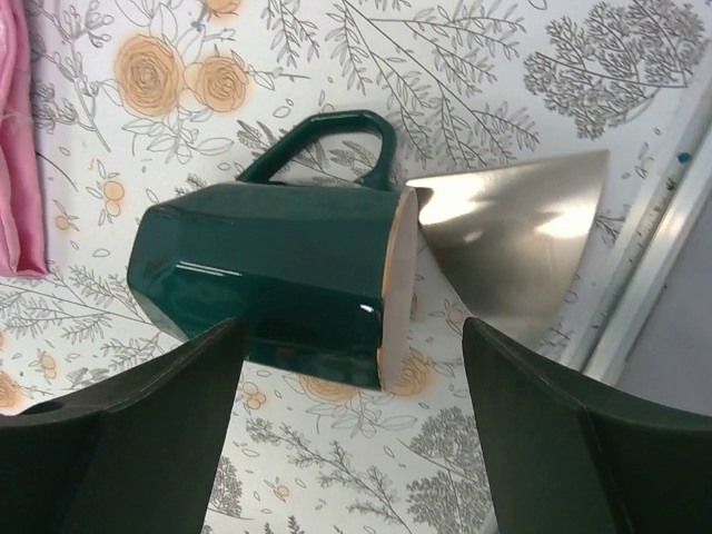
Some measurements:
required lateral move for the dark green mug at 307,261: left
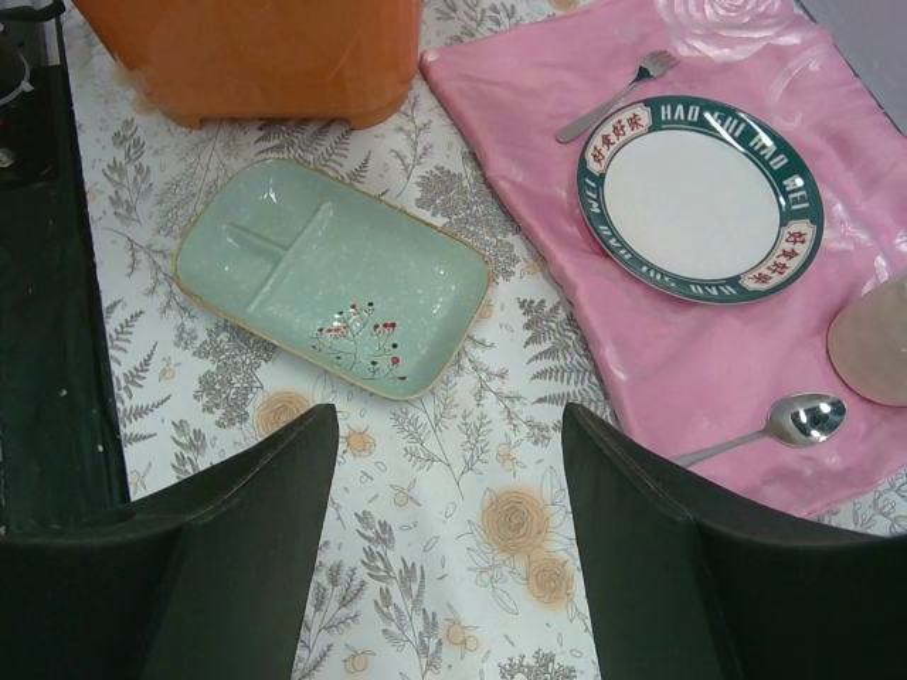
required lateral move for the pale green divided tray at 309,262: left
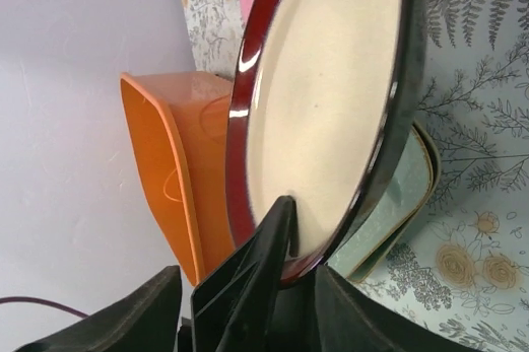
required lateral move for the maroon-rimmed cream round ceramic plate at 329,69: right
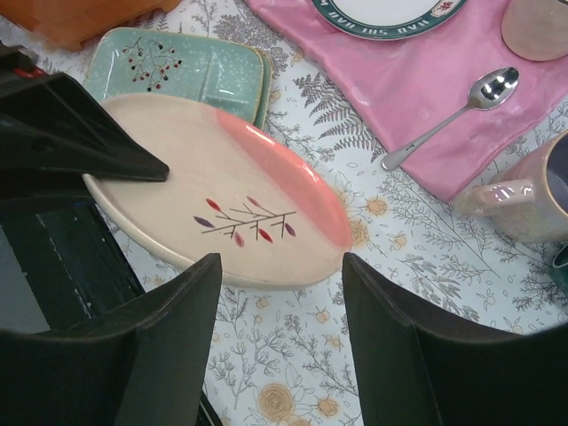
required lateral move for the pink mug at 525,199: right
